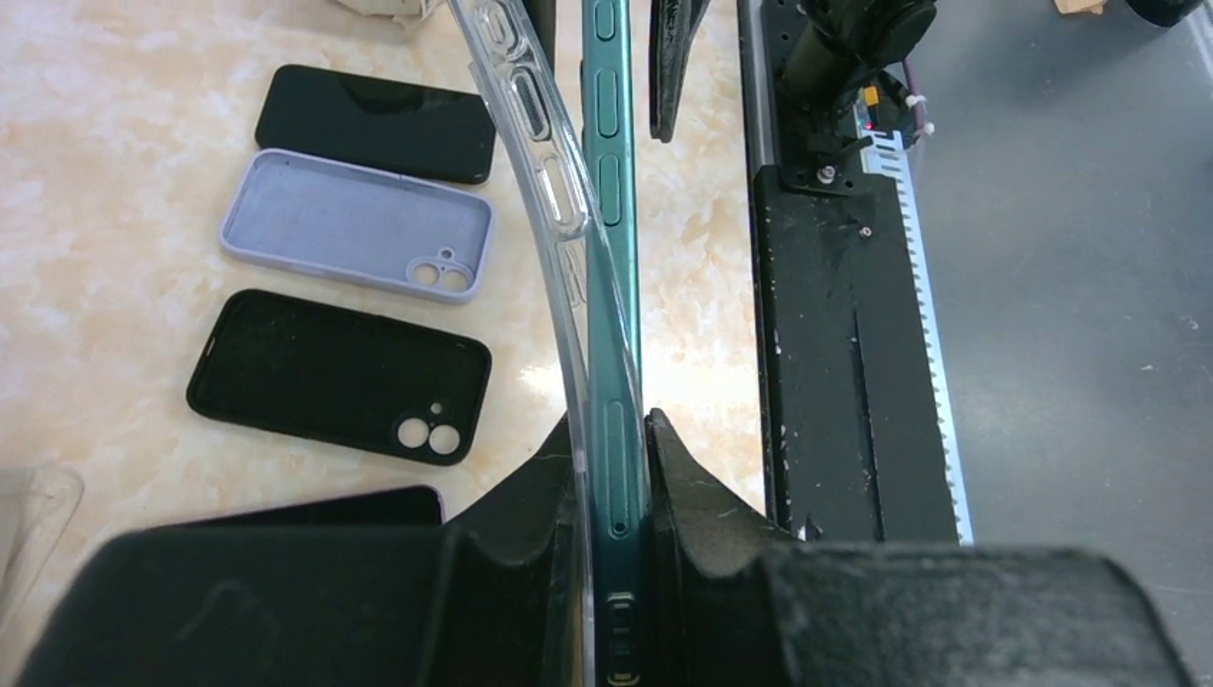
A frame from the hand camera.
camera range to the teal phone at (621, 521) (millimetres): 87
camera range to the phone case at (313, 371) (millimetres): 345
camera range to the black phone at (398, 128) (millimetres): 408
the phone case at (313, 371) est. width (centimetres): 7.6
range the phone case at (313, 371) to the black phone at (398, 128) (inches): 6.8
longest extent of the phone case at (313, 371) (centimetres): 15.2
